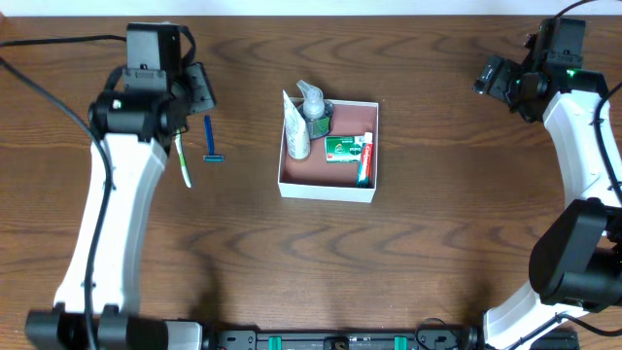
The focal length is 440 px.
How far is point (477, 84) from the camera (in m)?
0.781
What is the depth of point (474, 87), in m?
0.783
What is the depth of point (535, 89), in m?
0.594
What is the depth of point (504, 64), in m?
0.747
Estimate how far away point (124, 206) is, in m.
0.432
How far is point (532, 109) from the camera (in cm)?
76.0
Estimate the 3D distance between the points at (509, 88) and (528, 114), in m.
0.063
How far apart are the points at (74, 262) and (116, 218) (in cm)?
5.3
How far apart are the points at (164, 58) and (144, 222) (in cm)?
19.5
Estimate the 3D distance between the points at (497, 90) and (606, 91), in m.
0.209
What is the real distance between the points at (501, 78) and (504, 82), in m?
0.008
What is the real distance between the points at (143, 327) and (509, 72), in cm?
67.3
